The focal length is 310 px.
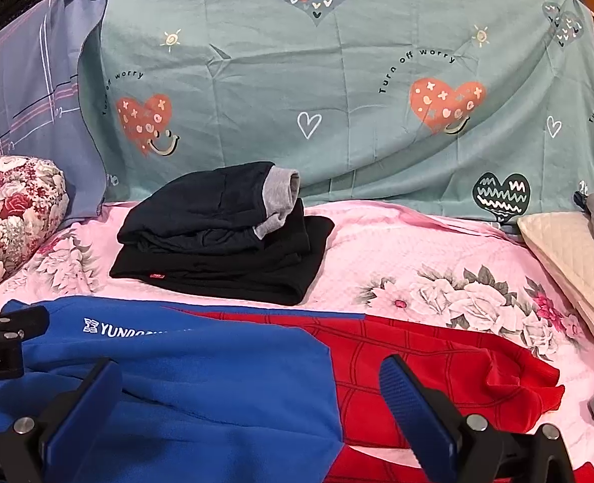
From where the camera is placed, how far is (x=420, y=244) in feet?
1.524

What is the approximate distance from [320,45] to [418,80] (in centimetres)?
18.2

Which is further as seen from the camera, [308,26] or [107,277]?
[308,26]

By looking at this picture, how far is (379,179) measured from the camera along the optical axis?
553 millimetres

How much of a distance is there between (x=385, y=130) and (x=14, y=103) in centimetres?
90.0

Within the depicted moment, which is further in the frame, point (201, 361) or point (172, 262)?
point (172, 262)

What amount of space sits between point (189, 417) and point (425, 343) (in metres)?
0.225

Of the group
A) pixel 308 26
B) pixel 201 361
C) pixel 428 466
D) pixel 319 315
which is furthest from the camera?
pixel 308 26

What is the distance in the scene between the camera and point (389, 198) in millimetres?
565

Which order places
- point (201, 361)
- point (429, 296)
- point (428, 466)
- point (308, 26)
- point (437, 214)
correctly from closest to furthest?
point (428, 466), point (201, 361), point (429, 296), point (308, 26), point (437, 214)

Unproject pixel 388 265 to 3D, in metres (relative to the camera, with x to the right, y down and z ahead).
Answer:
(0.127, 0.032, 0.417)

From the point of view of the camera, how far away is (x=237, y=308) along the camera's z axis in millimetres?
321

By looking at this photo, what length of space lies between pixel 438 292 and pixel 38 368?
45.6 centimetres

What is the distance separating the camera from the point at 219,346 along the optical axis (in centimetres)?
25.4

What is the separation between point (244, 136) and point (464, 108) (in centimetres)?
41.4

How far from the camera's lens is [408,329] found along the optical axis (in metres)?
0.292

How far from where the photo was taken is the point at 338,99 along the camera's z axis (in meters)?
0.503

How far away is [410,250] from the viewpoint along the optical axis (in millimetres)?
451

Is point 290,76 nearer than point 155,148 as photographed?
Yes

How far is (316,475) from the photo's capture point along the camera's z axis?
0.153m

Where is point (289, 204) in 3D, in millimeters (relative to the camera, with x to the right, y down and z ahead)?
(-8, -44, 366)

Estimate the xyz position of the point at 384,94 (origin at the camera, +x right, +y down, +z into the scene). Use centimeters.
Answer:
(16.1, -26.1, 49.0)

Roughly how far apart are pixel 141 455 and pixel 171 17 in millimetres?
674
